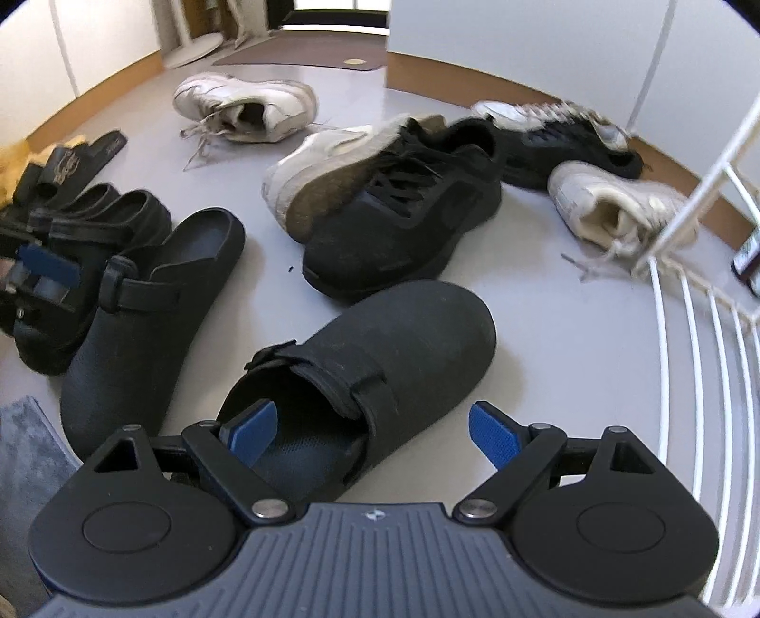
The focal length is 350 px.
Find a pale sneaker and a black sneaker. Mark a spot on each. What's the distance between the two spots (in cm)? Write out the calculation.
Pale sneaker: at (331, 166), depth ≈ 32.1 cm
Black sneaker: at (433, 187), depth ≈ 31.0 cm
Difference in the image plane ≈ 10.2 cm
Depth difference = 32.1 − 31.0 = 1.1 cm
Total distance = √(difference in the image plane² + depth difference²) = √(10.2² + 1.1²) = 10.3 cm
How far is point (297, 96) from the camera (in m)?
0.451
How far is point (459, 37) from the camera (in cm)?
47.5
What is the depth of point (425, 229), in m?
0.317
